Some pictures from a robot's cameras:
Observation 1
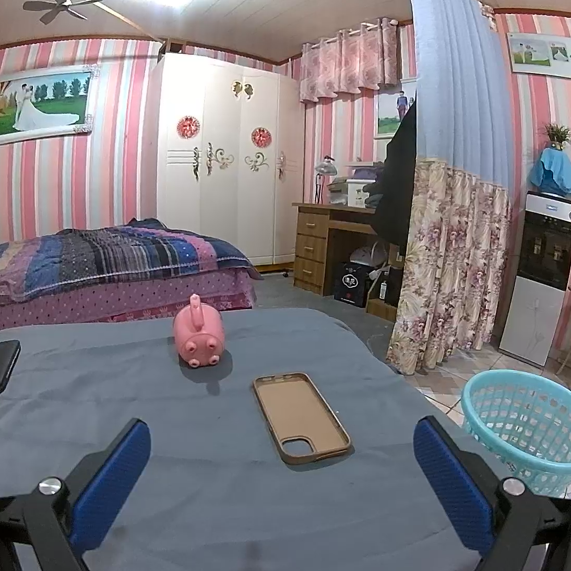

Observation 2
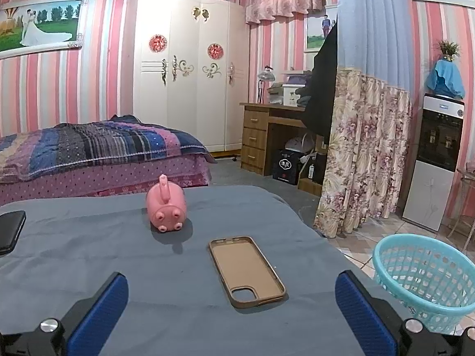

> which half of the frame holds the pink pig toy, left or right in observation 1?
left
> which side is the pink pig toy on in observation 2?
left
